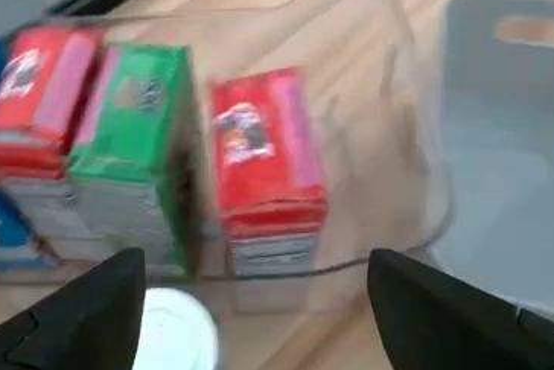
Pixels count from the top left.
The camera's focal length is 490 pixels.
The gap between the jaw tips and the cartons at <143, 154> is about 3.9 in.
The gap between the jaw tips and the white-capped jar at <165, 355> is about 3.2 in.
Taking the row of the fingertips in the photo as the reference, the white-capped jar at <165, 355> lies below it.
